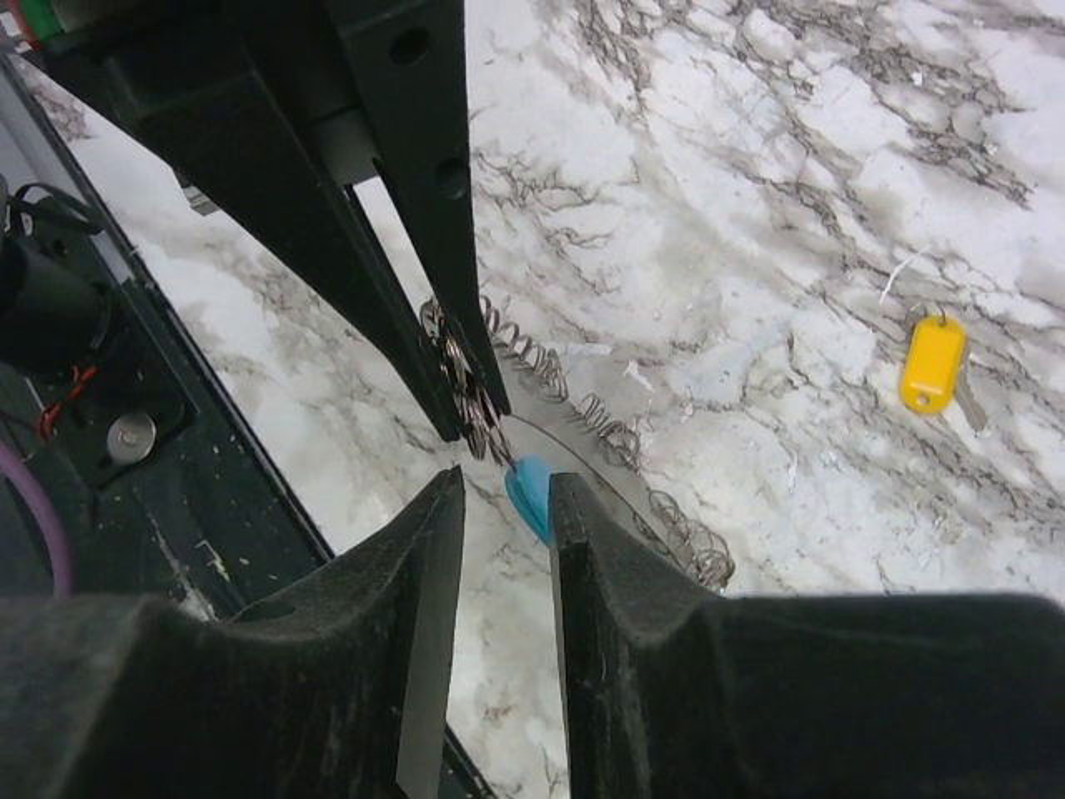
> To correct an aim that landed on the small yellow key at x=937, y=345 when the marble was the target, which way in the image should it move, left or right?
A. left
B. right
A
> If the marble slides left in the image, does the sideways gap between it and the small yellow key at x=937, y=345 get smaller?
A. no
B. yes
A
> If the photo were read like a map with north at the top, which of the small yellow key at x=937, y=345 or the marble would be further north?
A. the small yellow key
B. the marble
B
